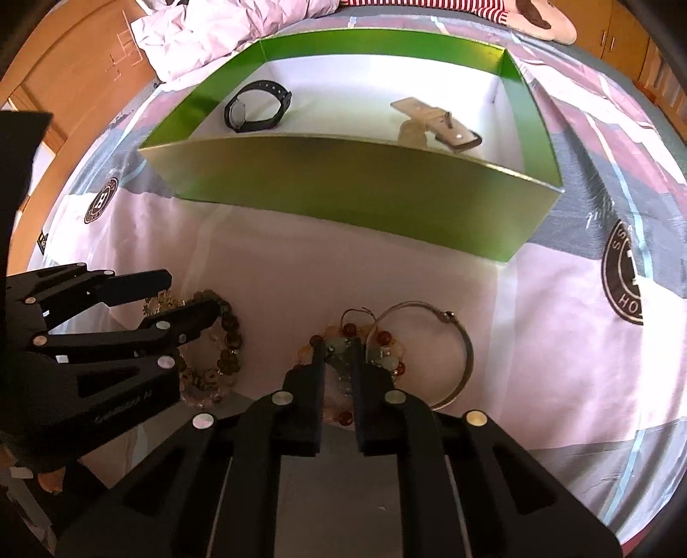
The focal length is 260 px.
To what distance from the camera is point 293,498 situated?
110 millimetres

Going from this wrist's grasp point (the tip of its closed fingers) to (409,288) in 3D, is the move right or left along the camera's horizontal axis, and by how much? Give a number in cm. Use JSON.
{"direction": "right", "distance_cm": 3.9}

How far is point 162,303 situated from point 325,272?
128mm

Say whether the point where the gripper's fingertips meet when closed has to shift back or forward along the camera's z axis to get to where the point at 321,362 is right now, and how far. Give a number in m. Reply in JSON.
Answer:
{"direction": "back", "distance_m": 0.027}

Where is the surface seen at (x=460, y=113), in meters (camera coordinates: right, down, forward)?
(0.118, -0.161, 0.200)

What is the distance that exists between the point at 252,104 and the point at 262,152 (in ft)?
0.631

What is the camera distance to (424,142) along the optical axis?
13.3cm

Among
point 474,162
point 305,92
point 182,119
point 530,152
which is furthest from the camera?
point 305,92

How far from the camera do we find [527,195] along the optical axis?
89 mm

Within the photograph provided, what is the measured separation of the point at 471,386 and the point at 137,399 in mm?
150

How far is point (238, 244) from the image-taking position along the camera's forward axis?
178 millimetres

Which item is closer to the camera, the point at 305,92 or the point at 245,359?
the point at 245,359

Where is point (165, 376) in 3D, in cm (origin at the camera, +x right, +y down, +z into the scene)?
(-6.0, 3.3, 7.3)

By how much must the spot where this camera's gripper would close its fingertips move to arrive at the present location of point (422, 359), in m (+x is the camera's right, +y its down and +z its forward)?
(0.043, 0.006, 0.002)

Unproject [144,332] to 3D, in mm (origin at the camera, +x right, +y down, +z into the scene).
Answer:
(-82, 22, 88)

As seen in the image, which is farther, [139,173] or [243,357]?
[139,173]

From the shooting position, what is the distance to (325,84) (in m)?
0.249

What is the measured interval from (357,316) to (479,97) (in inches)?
10.33

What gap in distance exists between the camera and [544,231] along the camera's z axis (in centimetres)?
14.4

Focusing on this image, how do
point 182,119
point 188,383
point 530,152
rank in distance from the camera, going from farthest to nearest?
point 182,119
point 188,383
point 530,152

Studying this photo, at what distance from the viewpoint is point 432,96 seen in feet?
0.710

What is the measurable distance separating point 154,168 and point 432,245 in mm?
224

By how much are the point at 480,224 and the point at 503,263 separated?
0.041 m

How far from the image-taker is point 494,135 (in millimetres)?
183

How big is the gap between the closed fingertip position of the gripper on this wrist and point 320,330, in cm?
2.2

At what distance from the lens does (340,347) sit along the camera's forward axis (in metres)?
0.131

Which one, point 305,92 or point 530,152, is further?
point 305,92
